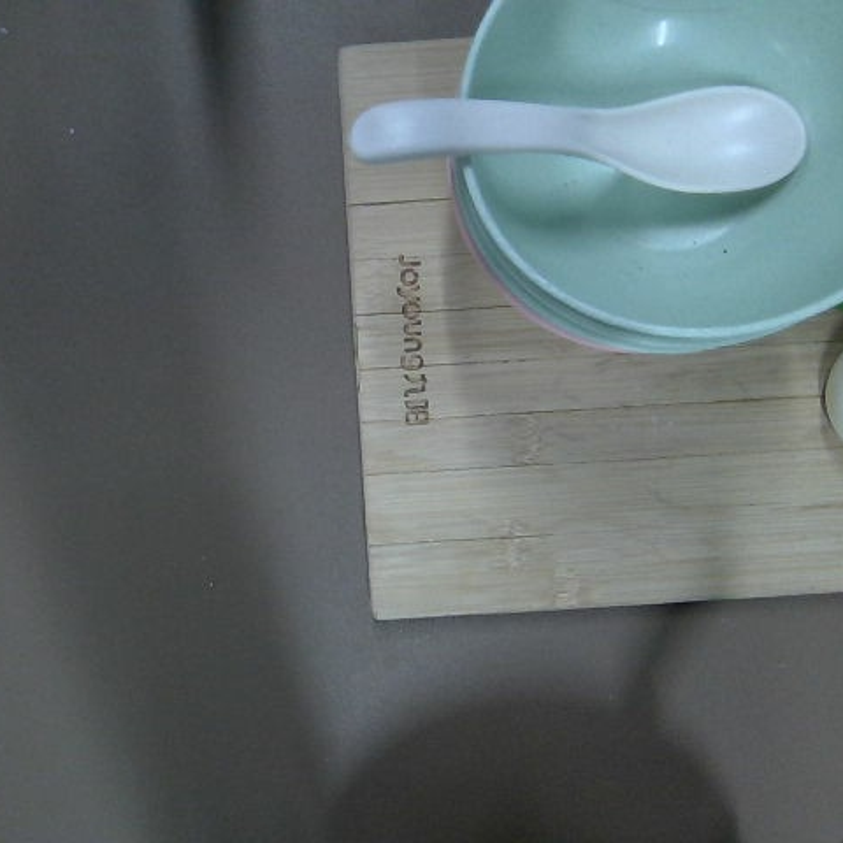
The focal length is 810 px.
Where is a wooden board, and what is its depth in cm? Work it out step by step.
Pixel: (555, 475)
Endpoints: (358, 386), (832, 361)
Size in pixels = √((832 − 358)² + (386 − 361)²) = 475 px
Physical size ≈ 19.9 cm
Distance = focal length × physical size ÷ size in pixels = 810 × 19.9 ÷ 475 = 33.9 cm
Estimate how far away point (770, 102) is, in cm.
26.3
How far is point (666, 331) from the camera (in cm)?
22.7
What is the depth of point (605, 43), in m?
0.270
